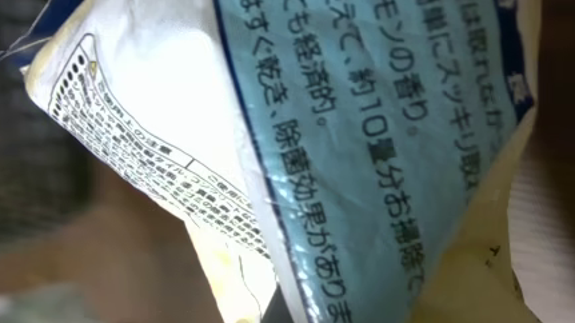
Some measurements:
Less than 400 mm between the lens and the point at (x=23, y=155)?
no

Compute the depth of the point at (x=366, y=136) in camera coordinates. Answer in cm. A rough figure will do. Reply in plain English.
Along the camera's viewing axis, the point at (x=366, y=136) is 6 cm out.

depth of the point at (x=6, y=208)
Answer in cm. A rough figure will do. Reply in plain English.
The z-distance from the camera to the point at (x=6, y=208) is 53 cm.

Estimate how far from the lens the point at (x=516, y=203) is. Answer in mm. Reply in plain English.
The camera sees the point at (x=516, y=203) at a depth of 179 mm.

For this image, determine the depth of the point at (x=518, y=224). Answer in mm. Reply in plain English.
The distance from the camera to the point at (x=518, y=224) is 181 mm.

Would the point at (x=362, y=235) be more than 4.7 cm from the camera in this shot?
yes

